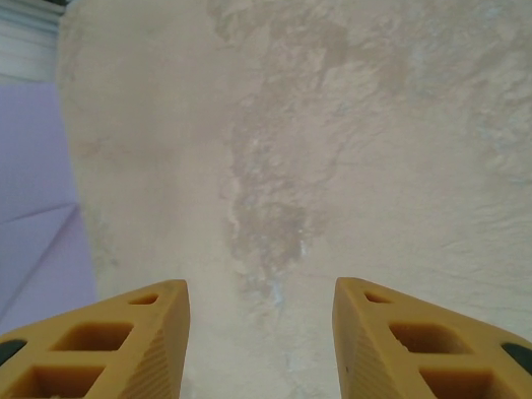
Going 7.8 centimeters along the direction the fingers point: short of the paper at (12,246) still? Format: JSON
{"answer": true}
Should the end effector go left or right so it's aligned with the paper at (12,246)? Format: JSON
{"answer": "left"}
